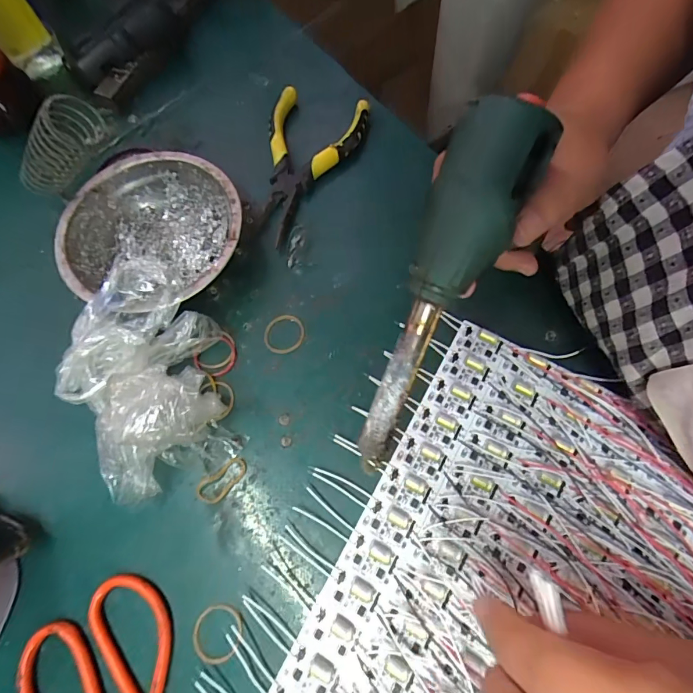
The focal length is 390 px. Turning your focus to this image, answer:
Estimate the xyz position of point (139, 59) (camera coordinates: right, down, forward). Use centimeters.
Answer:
(-18.1, -25.0, 34.1)

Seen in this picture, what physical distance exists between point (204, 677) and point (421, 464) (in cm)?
17.0

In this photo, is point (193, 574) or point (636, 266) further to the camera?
point (193, 574)

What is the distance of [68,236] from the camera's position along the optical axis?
0.274m

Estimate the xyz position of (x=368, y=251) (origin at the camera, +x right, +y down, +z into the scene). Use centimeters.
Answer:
(1.7, -7.4, 30.6)

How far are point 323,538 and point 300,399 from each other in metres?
0.089

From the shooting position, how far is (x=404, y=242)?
308mm

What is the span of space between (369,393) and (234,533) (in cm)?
12.3

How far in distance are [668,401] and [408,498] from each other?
15.0cm

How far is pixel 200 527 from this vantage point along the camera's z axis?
24.7 centimetres

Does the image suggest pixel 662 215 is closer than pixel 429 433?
Yes

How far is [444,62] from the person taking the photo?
0.772 m

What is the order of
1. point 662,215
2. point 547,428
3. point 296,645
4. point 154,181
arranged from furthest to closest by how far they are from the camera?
point 154,181 → point 547,428 → point 296,645 → point 662,215

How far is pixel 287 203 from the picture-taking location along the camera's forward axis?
309mm

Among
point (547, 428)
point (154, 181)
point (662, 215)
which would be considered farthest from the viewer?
point (154, 181)

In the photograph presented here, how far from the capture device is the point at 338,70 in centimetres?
34.2

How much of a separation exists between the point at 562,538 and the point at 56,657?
1.001 feet

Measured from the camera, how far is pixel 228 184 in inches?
11.02

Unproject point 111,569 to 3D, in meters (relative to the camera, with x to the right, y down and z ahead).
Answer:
(-0.145, 0.137, 0.241)

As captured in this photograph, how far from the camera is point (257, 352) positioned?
0.283m

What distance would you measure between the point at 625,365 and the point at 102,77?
454 millimetres

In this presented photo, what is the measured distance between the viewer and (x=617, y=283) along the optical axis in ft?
0.709

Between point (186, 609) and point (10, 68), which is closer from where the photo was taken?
point (186, 609)
